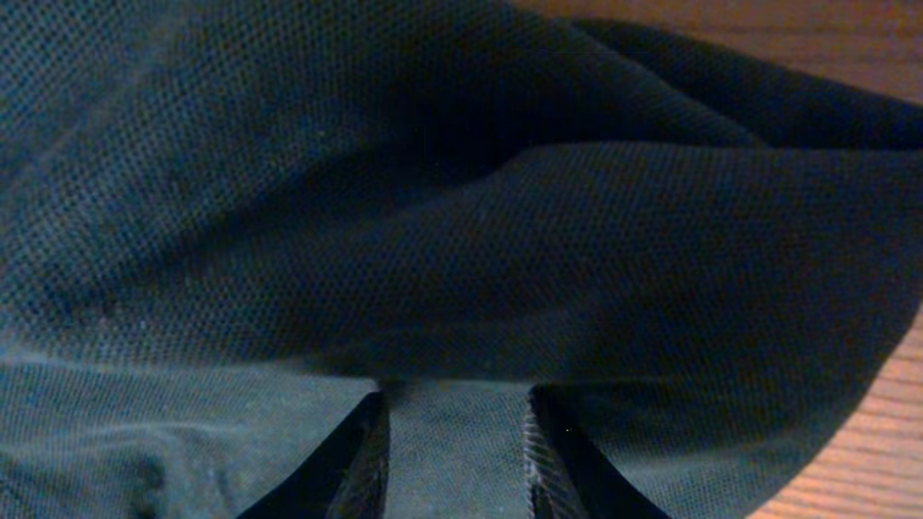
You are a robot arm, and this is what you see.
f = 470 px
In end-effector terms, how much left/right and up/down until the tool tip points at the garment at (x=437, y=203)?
0.3 cm left and 4.8 cm up.
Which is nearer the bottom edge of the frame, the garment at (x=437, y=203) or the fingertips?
The fingertips.
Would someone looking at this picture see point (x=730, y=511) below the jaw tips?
Yes.
